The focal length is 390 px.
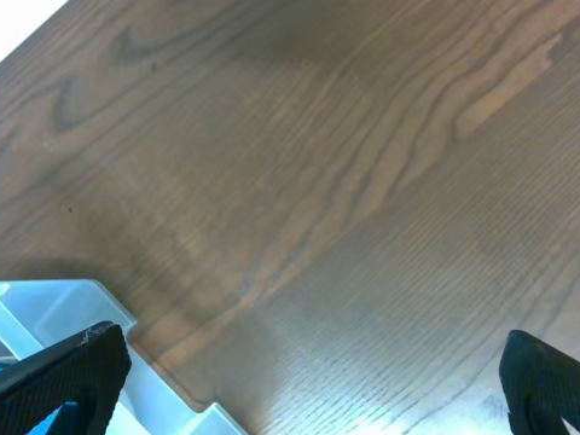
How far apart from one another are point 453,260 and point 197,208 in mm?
232

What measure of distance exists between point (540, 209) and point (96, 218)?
0.401 m

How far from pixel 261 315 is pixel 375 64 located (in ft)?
0.805

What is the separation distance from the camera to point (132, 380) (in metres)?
0.369

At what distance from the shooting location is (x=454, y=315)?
32.4 cm

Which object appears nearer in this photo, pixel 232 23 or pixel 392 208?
pixel 392 208

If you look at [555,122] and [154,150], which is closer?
[555,122]

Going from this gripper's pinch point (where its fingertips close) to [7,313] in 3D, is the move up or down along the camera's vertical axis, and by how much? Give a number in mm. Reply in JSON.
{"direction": "down", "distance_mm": 25}

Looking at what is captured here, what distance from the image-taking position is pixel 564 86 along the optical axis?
0.315 m

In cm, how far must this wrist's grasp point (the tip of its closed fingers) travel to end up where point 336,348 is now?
26.1

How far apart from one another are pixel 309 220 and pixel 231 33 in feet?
0.623

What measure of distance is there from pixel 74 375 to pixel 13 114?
0.418 m

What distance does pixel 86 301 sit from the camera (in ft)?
1.155

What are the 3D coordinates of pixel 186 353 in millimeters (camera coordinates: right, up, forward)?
(-94, -125, 363)

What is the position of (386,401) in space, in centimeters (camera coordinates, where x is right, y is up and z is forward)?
(8.3, -15.8, 33.2)

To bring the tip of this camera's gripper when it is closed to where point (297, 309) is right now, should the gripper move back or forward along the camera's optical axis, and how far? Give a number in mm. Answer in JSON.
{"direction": "forward", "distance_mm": 252}

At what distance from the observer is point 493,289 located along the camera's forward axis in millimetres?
320

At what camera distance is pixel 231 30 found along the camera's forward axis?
36.7cm

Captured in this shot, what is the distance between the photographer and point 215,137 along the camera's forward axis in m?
0.366

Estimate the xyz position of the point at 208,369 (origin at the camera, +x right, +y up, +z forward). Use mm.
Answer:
(-73, -138, 359)

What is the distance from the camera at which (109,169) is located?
1.255 ft

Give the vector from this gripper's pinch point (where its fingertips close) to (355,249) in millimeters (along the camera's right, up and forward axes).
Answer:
(54, 7, 246)

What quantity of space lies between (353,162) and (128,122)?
0.217m

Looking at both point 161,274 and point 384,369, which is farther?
point 161,274

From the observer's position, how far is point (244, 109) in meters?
0.362
